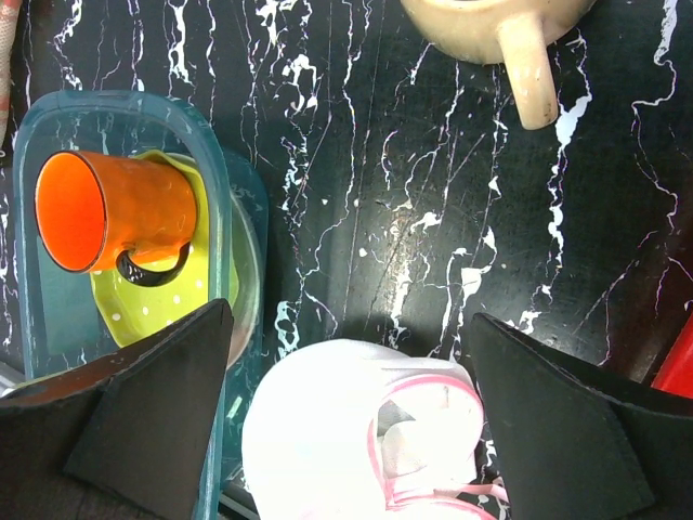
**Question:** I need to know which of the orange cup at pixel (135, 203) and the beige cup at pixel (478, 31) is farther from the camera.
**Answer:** orange cup

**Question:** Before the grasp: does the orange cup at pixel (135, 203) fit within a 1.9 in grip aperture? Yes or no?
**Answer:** No.

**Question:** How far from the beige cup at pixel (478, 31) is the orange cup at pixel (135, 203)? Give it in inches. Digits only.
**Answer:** 9.7

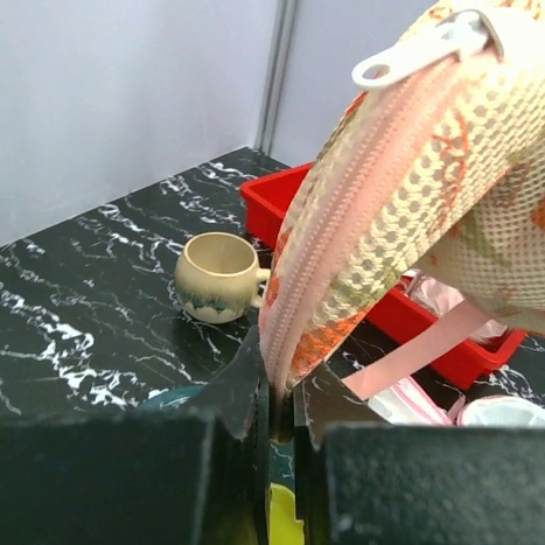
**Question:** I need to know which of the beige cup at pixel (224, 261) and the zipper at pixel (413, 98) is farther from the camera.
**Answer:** beige cup

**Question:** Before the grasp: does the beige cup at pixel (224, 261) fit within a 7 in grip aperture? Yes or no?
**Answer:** Yes.

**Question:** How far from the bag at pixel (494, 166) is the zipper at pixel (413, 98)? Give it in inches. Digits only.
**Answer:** 0.9

